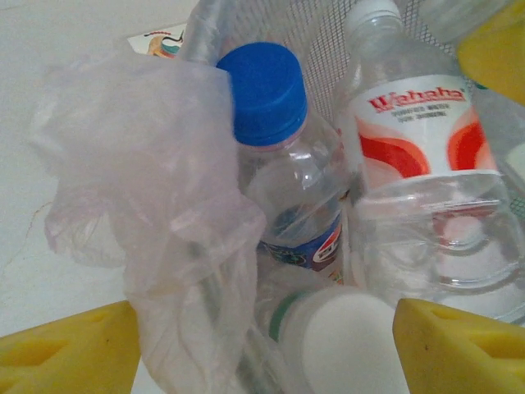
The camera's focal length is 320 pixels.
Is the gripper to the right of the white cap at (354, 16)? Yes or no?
No

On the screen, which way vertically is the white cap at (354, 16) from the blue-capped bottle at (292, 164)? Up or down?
Up

